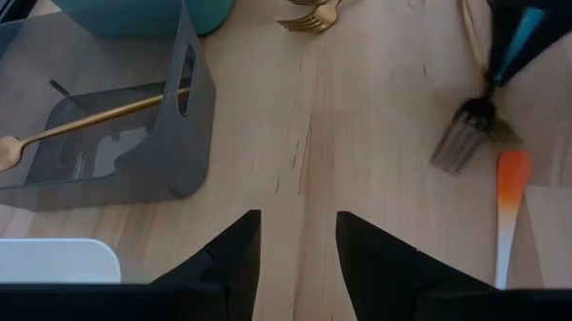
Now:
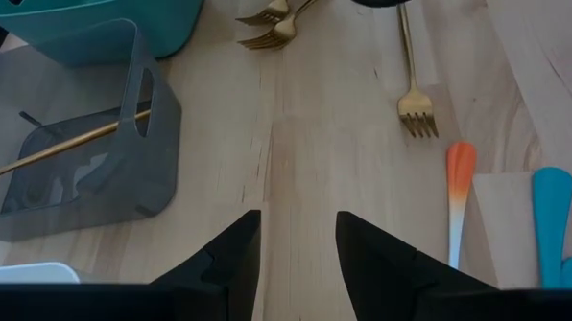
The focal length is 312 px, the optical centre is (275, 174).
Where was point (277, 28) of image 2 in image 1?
[320, 10]
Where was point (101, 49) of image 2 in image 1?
[136, 21]
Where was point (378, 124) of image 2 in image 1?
[425, 123]
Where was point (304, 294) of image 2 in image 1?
[338, 294]
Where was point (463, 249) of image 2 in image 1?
[510, 263]
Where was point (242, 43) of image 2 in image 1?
[281, 23]
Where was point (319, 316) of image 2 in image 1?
[352, 318]
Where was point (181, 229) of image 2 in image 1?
[211, 214]
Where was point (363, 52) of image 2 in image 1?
[412, 46]
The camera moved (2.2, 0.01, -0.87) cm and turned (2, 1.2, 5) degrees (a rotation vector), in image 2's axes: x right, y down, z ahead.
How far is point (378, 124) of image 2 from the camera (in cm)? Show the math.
Same point in image 1: (425, 123)
Lens distortion: small
Corrected for the turn = (425, 123) rotated by (-2, -1.2, -5) degrees = (412, 122)
Parallax in x = 412 − 378 = 34 px
Pixels from centre = 412 − 275 = 137 px
Depth = (focal length × move right − pixels from centre × move ahead) / parallax = (312 × 2.2 − 137 × (-0.87)) / 34 = (686.4 − (-119.19)) / 34 = 805.59 / 34 = 23.7 cm
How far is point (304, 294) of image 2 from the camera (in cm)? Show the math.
Same point in image 1: (338, 294)
Lens distortion: small
Corrected for the turn = (338, 294) rotated by (-2, -1.2, -5) degrees = (343, 300)
Parallax in x = 343 − 304 = 39 px
Pixels from centre = 343 − 275 = 68 px
Depth = (focal length × move right − pixels from centre × move ahead) / parallax = (312 × 2.2 − 68 × (-0.87)) / 39 = (686.4 − (-59.16)) / 39 = 745.56 / 39 = 19.1 cm
